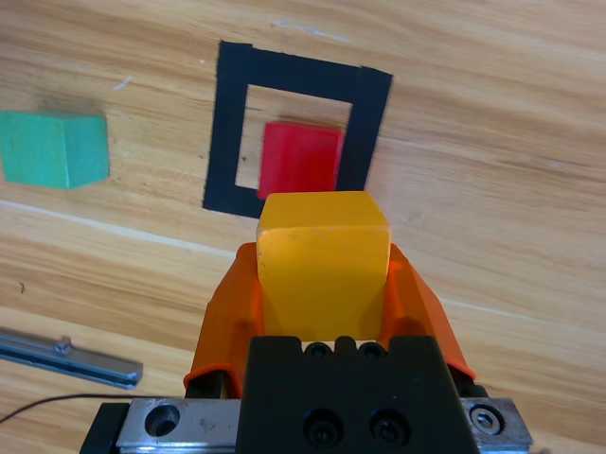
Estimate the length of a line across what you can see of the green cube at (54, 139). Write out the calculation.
Real size ~ 4.1 cm
Opposite edges: (52, 187), (56, 113)
Size in pixels = sqrt((56 - 52)**2 + (187 - 113)**2) = 74 px
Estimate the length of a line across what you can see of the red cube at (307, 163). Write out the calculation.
Real size ~ 4.2 cm
Opposite edges: (262, 159), (338, 166)
Size in pixels = sqrt((338 - 262)**2 + (166 - 159)**2) = 76 px
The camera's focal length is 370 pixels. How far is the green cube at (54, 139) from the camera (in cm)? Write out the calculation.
Distance = focal length * real size / size in pixels = 370 * 4.1 / 74 = 20.5 cm
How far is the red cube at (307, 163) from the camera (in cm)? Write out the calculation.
Distance = focal length * real size / size in pixels = 370 * 4.2 / 76 = 20.4 cm
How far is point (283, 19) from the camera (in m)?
0.207
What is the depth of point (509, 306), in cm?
24.9
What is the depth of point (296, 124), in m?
0.225
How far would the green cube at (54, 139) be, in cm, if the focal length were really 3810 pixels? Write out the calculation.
Distance = focal length * real size / size in pixels = 3810 * 4.1 / 74 = 211.1 cm
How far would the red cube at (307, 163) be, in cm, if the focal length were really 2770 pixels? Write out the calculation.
Distance = focal length * real size / size in pixels = 2770 * 4.2 / 76 = 153.1 cm
